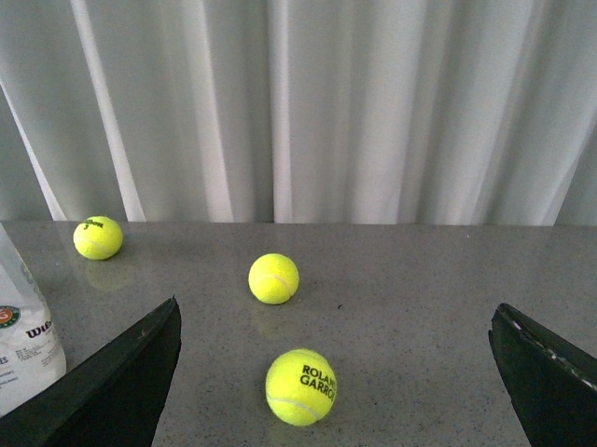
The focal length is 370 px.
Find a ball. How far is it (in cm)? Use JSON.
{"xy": [301, 386], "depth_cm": 33.2}
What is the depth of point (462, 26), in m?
0.563
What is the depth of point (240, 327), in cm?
47.0
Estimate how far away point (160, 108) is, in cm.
62.3
